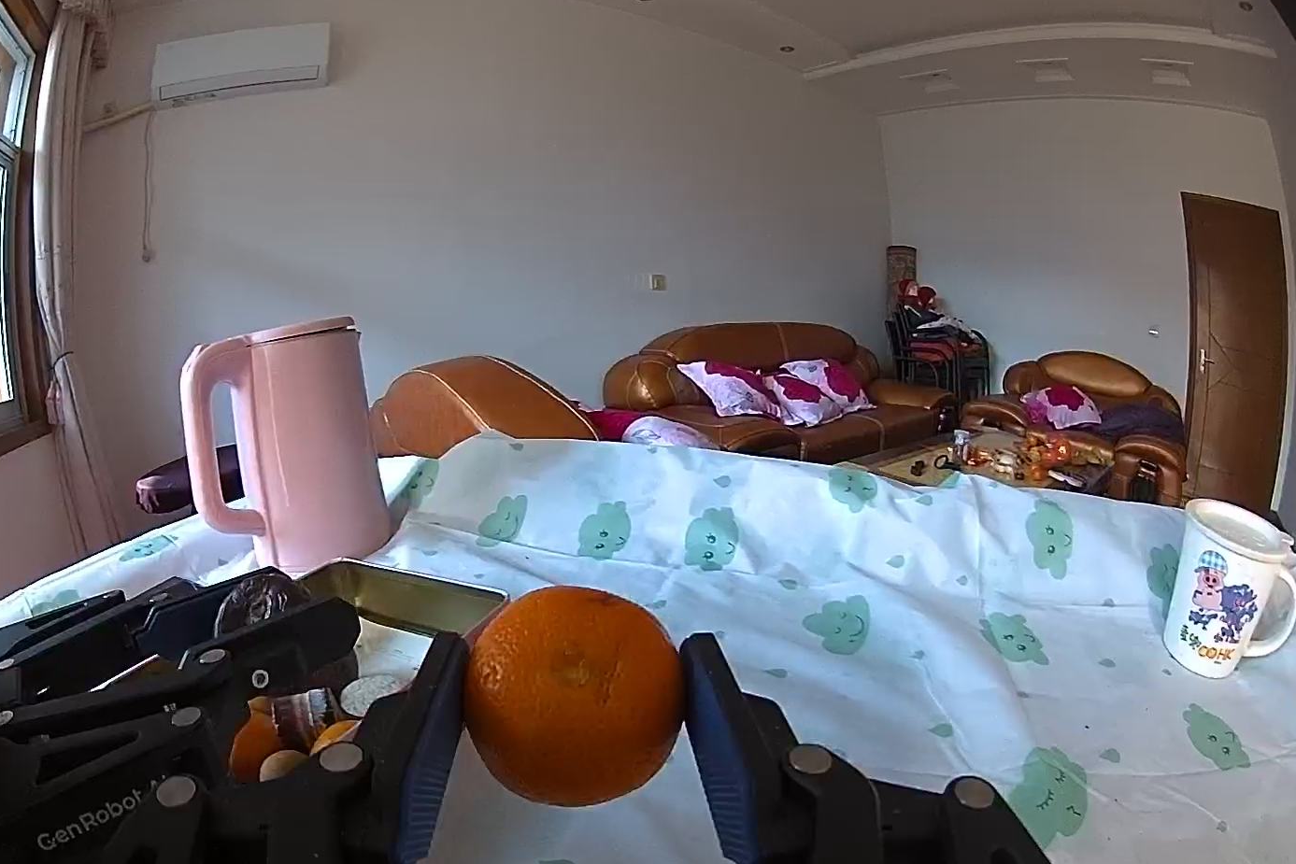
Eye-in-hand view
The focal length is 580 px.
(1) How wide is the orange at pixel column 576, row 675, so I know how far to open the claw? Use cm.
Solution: That'd be about 4 cm.
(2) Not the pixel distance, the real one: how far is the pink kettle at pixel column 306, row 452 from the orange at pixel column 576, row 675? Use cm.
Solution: roughly 42 cm
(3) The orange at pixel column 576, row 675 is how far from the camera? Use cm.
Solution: It's about 10 cm away.
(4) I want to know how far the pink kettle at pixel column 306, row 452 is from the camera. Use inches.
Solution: The pink kettle at pixel column 306, row 452 sits about 18 in away.
